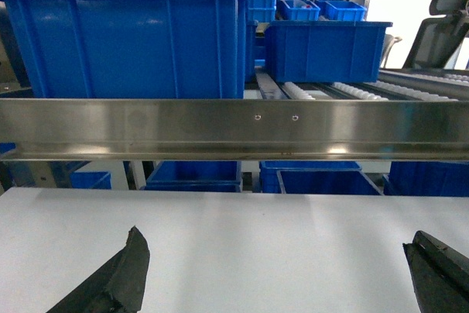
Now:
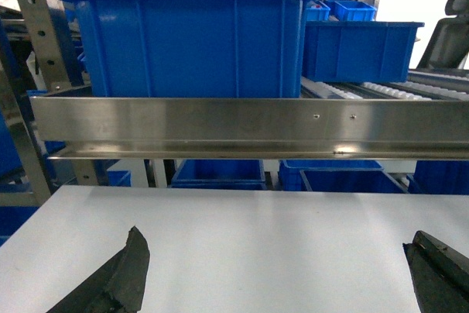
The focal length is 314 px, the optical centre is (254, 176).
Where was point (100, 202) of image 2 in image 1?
[48, 204]
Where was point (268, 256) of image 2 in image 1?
[205, 258]
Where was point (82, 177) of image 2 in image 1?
[39, 178]
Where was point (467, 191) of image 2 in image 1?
[435, 192]
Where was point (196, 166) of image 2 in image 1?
[176, 168]
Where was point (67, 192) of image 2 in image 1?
[13, 194]
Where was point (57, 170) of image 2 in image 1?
[13, 171]
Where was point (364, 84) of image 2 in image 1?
[334, 85]
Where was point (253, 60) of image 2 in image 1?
[191, 61]
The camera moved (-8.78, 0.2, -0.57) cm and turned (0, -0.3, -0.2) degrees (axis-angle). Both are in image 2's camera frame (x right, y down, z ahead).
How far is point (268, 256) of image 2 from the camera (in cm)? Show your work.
In image 1: (205, 258)
Lens distortion: small
With the camera's turn undone = (205, 258) rotated by (0, 0.3, 0.2) degrees = (206, 258)
Shift in x = 206 - 268 = -62 px
Pixels from centre = 206 - 254 = -48 px
Depth = (focal length * move right - pixels from centre * move ahead) / shift = (314 * (-8.78) - (-48) * (-0.57)) / (-62) = (-2756.92 - 27.36) / (-62) = -2784.28 / (-62) = 44.9 cm
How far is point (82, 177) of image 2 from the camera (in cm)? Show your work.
In image 1: (39, 178)
Lens distortion: small
With the camera's turn undone = (39, 178) rotated by (0, 0.3, 0.2) degrees = (41, 177)
Shift in x = 41 - 82 = -41 px
Pixels from centre = 41 - 254 = -213 px
Depth = (focal length * move right - pixels from centre * move ahead) / shift = (314 * (-8.78) - (-213) * (-0.57)) / (-41) = (-2756.92 - 121.41) / (-41) = -2878.33 / (-41) = 70.2 cm
